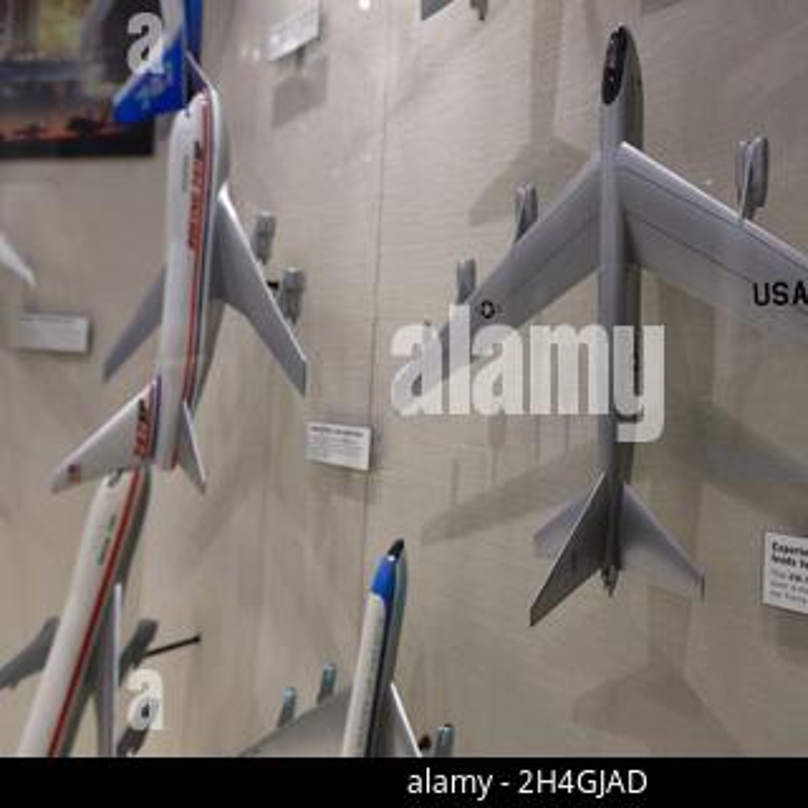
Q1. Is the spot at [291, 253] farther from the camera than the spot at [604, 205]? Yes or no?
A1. yes

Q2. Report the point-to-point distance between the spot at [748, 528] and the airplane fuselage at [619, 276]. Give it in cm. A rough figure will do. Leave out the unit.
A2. 19

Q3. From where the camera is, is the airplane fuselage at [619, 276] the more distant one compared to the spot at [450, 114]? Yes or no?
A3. no

